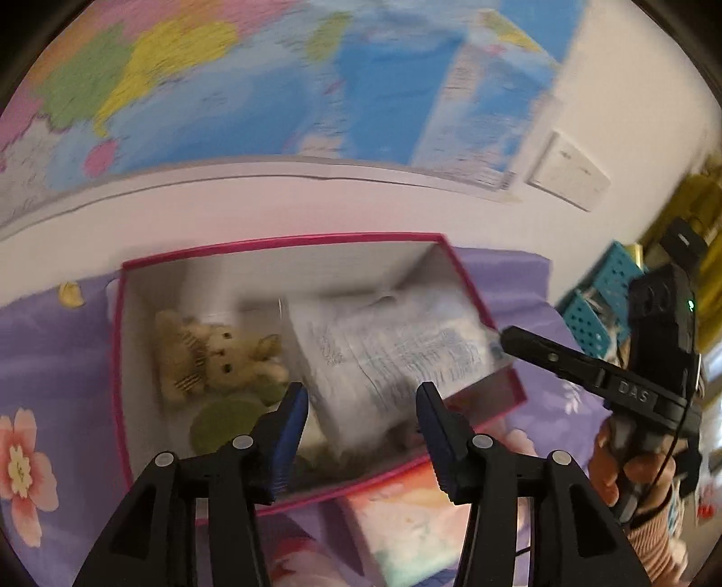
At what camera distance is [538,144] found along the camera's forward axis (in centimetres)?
23.5

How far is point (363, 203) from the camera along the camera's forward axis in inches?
10.12

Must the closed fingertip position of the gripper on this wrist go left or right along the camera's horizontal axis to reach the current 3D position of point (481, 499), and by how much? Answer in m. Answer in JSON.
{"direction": "right", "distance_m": 0.029}

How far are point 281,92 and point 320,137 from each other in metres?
0.051

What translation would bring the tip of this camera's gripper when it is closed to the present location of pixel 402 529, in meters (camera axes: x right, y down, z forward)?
(0.027, 0.108, 0.015)

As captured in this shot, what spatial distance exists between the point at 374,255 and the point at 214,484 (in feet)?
0.740

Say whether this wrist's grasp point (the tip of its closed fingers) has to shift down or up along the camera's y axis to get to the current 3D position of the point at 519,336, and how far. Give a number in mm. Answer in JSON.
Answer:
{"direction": "up", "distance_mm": 22}

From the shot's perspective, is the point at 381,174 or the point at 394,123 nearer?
the point at 394,123

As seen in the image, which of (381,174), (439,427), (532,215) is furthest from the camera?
(532,215)

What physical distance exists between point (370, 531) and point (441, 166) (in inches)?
12.45

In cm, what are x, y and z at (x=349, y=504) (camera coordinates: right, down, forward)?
(-0.9, 12.6, 15.7)

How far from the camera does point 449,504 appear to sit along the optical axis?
6.40 inches

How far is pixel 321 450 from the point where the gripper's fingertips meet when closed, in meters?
0.073

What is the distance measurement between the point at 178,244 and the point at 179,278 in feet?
0.197

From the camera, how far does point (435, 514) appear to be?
0.512ft

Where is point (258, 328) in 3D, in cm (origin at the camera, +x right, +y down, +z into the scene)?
(-9.7, 1.1, 24.9)

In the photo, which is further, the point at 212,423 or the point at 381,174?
the point at 381,174

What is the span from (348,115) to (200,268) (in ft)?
0.536

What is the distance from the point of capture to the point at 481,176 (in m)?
0.264

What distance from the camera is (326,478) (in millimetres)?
165

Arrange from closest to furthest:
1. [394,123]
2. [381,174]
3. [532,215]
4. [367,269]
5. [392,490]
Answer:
[392,490]
[394,123]
[381,174]
[367,269]
[532,215]

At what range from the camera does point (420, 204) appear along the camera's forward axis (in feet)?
0.917

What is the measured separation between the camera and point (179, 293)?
193 millimetres

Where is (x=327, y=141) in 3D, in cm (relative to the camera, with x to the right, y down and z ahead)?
(-2.7, -14.0, 18.9)

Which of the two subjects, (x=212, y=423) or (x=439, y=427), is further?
(x=212, y=423)

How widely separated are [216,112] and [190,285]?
135mm

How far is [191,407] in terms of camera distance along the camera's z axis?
0.190 m
